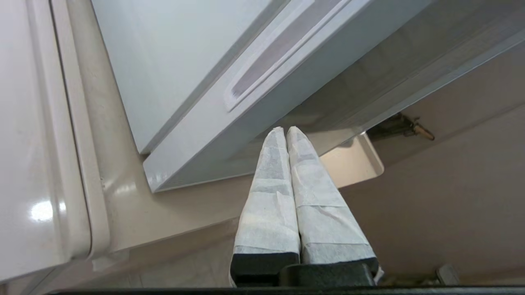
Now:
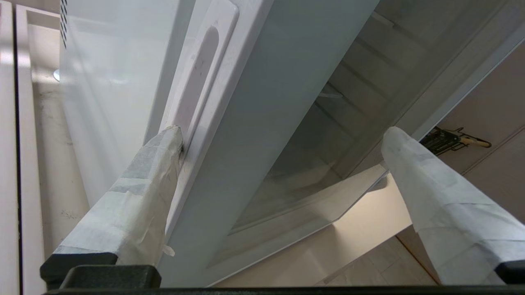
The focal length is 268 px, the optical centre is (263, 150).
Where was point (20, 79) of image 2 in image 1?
out of view
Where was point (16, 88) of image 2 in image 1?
out of view
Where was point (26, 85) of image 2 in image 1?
out of view
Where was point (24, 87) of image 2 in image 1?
out of view
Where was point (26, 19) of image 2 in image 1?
out of view
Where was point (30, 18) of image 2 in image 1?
out of view
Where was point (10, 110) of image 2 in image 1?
out of view
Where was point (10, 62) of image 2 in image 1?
out of view
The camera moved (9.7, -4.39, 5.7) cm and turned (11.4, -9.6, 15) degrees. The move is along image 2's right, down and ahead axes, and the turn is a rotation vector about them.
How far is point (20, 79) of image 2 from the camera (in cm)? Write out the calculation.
Match in image 1: out of view, so can't triangulate
Depth by eye ≈ 43.5 cm
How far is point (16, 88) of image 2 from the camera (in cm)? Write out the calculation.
Match in image 1: out of view, so can't triangulate
Depth by eye ≈ 42.7 cm
